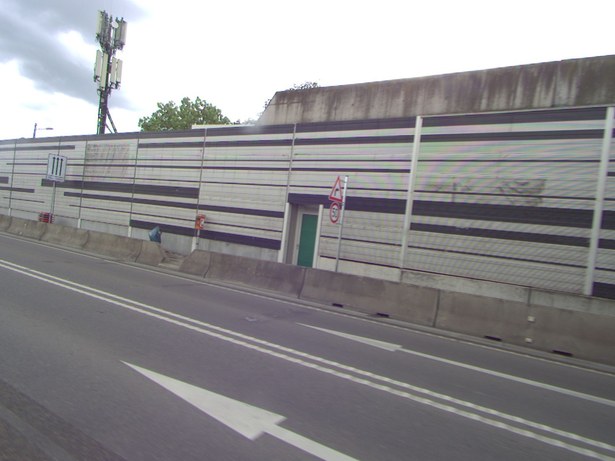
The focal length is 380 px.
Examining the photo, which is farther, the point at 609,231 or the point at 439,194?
the point at 439,194

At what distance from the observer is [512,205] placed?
933 centimetres

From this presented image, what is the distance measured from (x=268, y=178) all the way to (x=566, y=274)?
8626 mm

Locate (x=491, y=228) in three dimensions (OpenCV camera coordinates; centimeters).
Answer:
(449, -4, 948)

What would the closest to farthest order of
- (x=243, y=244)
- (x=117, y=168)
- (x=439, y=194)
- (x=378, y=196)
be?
(x=439, y=194) < (x=378, y=196) < (x=243, y=244) < (x=117, y=168)

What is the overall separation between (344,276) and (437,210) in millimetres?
2986

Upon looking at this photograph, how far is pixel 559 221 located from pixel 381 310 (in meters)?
4.43

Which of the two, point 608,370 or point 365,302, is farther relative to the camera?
point 365,302

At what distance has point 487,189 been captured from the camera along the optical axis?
378 inches

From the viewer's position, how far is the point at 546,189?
9024mm

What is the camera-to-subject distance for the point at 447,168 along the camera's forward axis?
10090 mm

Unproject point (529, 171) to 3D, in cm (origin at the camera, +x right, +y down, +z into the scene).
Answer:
(523, -135, 923)

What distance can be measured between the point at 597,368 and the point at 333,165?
775 cm

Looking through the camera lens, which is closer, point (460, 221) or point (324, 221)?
point (460, 221)

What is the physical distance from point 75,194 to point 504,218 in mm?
18731

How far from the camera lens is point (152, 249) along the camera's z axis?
13544 mm

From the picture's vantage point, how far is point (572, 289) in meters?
8.67

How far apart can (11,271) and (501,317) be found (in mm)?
11007

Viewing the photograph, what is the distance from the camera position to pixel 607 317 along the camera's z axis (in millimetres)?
7261

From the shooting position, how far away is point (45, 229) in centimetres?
1728

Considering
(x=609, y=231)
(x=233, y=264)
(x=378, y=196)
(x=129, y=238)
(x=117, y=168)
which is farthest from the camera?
(x=117, y=168)

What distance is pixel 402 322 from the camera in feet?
28.7

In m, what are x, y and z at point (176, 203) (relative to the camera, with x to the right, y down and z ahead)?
(-5.23, -1.02, 14.94)
